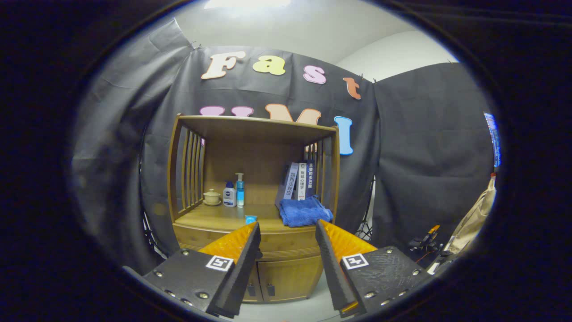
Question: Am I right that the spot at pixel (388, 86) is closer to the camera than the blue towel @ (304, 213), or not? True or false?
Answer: false

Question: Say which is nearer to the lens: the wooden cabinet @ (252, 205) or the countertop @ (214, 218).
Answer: the countertop

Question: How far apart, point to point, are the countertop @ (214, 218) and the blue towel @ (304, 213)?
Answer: 333 mm

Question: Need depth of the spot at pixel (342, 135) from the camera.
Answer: 965 mm

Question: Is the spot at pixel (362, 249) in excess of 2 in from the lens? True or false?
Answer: true

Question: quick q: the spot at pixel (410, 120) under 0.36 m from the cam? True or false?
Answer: false

